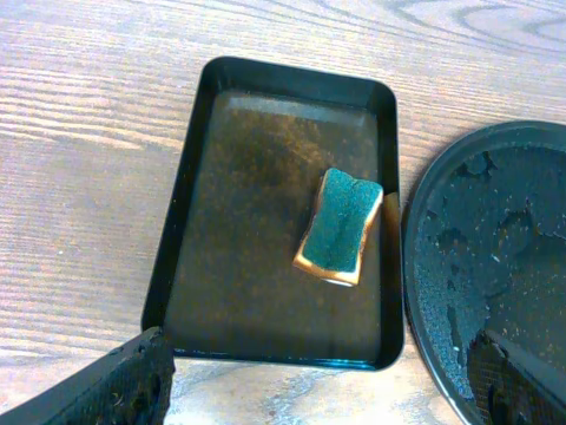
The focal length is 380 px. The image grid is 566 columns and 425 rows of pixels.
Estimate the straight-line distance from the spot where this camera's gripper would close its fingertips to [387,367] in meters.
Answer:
0.210

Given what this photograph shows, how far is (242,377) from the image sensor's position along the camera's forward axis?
0.958 feet

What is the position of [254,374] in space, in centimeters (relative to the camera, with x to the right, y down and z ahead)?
(-2.1, 12.3, 29.3)

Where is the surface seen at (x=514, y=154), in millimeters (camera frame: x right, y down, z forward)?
(253, -64, 394)

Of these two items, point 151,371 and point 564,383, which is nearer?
point 564,383

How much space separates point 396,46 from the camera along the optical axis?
448mm

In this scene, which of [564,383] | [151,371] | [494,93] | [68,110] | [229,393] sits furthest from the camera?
[494,93]

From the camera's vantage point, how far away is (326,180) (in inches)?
13.19

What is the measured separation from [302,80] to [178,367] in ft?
0.909

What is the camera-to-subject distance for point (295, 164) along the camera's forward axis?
1.208 feet

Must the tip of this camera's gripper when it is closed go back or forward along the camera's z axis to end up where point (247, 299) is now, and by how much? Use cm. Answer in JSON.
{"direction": "forward", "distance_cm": 21.9}

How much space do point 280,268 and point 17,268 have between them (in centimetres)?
20.2

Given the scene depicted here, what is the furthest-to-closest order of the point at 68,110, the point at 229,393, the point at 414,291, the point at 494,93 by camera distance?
1. the point at 494,93
2. the point at 68,110
3. the point at 414,291
4. the point at 229,393

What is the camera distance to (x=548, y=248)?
1.154 ft

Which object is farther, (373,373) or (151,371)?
(373,373)

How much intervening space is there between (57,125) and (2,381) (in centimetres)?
21.4

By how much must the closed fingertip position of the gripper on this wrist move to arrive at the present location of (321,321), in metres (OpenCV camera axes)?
(0.023, 0.055, 0.215)

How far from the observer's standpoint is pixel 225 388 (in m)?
0.288

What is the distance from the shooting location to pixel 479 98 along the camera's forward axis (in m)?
0.425

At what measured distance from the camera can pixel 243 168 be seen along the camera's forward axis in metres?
0.362

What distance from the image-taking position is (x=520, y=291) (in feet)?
1.089

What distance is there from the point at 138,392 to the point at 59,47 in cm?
42.5

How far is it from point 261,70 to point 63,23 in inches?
8.62

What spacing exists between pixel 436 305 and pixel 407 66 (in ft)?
0.907

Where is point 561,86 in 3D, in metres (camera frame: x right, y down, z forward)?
(0.351, -0.159, 0.446)

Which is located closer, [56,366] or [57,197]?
[56,366]

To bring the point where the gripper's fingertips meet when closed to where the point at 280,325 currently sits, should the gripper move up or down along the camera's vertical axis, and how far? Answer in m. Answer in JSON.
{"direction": "down", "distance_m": 0.056}
